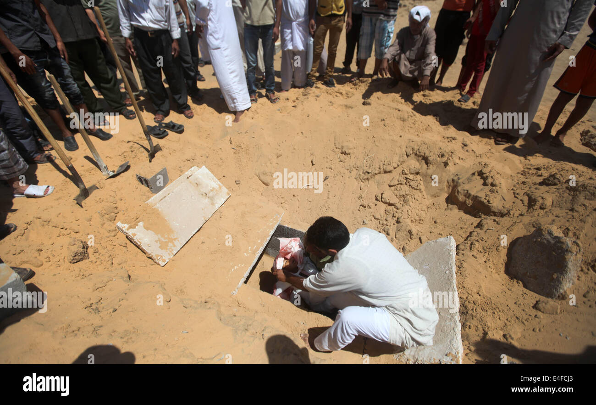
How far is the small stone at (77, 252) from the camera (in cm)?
241.7
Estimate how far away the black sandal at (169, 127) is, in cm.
396.7
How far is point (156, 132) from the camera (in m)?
3.812
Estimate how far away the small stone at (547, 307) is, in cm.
205.1
